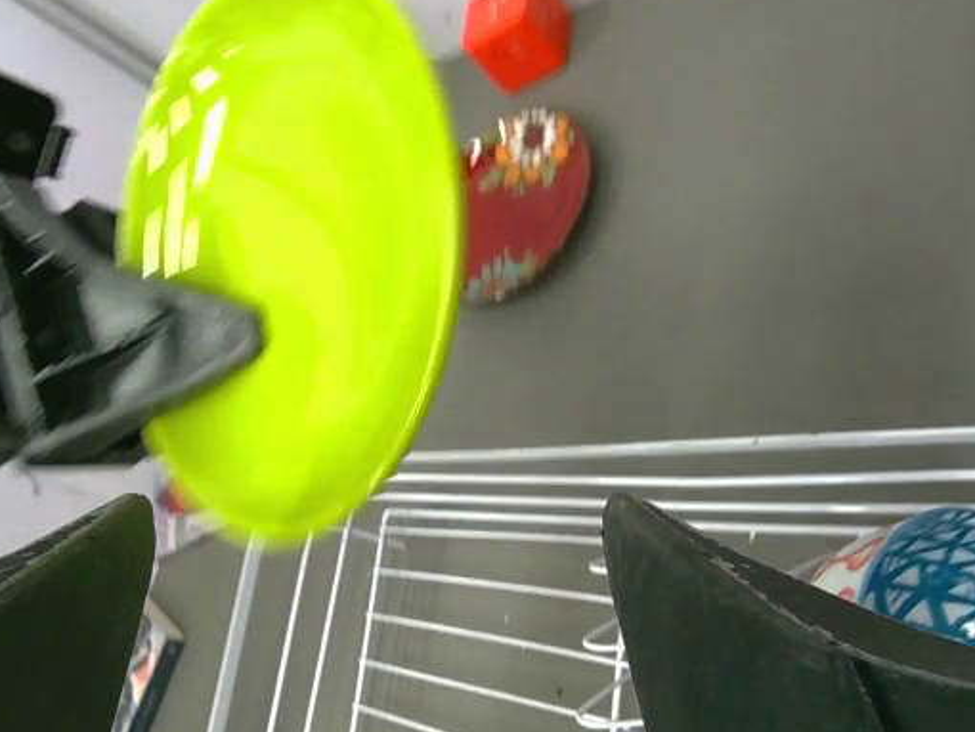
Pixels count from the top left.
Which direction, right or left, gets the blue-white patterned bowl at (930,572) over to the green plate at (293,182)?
left

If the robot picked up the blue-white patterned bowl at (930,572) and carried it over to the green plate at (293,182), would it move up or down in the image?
up

